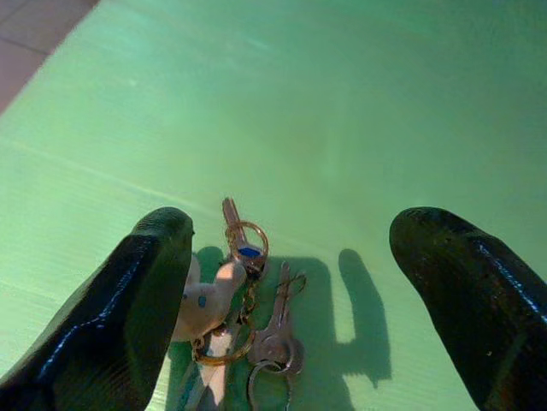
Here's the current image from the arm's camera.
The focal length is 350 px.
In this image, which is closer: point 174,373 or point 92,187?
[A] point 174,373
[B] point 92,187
[A] point 174,373
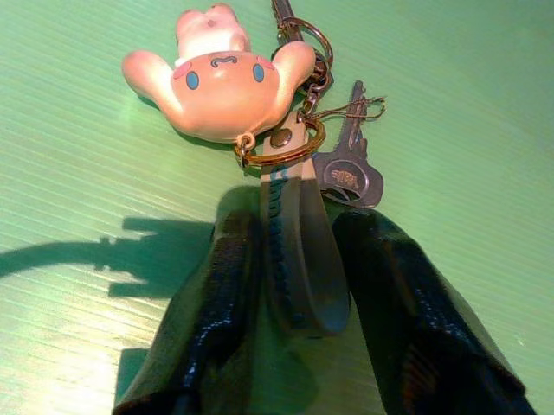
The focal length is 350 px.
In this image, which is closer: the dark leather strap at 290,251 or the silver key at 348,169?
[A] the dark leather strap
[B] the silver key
[A] the dark leather strap
